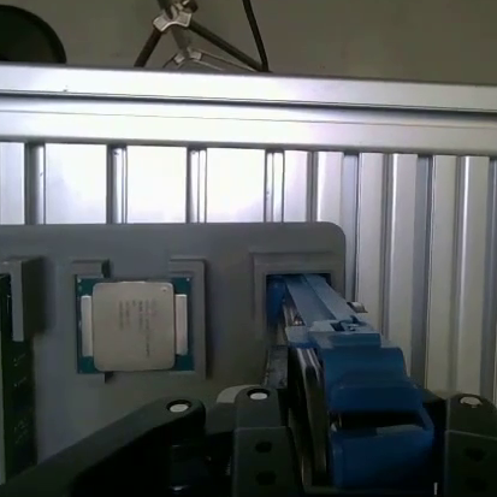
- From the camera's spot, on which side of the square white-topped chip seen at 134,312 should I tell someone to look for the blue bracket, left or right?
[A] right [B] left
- [A]
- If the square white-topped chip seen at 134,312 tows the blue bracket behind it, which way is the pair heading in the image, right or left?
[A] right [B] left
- [B]
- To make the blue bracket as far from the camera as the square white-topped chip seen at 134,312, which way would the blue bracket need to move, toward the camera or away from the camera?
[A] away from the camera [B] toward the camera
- [A]
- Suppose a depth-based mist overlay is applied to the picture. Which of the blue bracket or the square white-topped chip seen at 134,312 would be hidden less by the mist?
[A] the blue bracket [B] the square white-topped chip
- [A]
